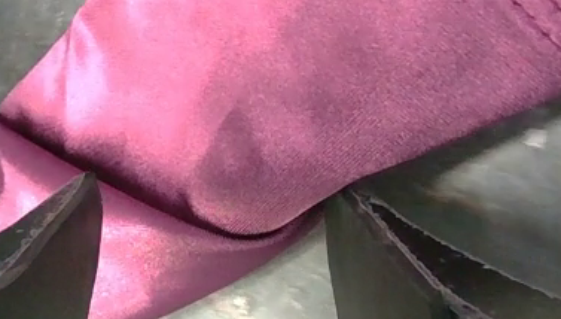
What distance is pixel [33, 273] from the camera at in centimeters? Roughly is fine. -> The depth is 9 cm.
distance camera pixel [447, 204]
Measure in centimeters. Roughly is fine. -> Somewhere near 14 cm.
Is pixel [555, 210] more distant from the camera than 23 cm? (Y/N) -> N.
